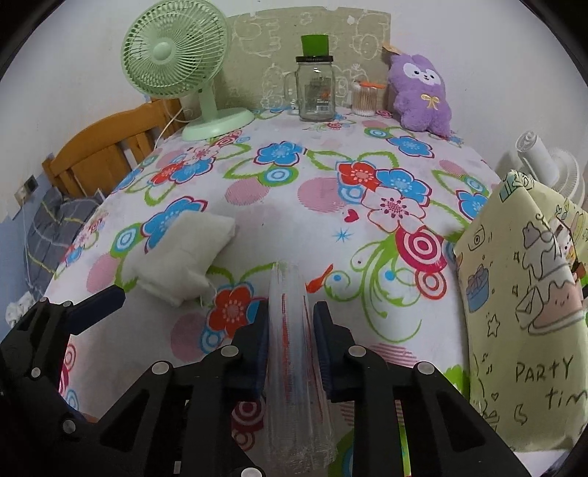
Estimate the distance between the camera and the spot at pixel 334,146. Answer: approx. 12.4 inches
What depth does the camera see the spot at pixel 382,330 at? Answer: approx. 5.4 inches
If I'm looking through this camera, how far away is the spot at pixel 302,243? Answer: approx. 7.6 inches
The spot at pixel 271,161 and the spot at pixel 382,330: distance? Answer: approx. 10.0 inches
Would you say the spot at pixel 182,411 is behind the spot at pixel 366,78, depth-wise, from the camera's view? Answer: no
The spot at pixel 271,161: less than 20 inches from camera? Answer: yes
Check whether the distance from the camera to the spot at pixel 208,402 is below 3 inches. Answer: yes
